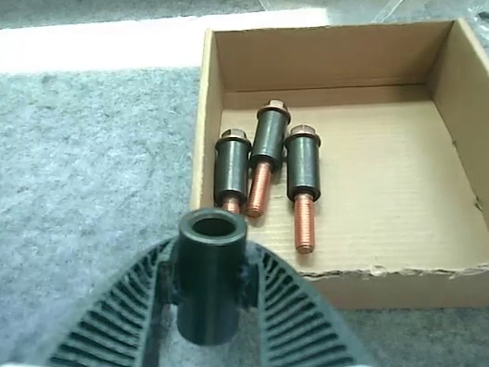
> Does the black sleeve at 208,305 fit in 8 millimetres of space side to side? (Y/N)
N
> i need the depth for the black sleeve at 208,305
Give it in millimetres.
113 millimetres
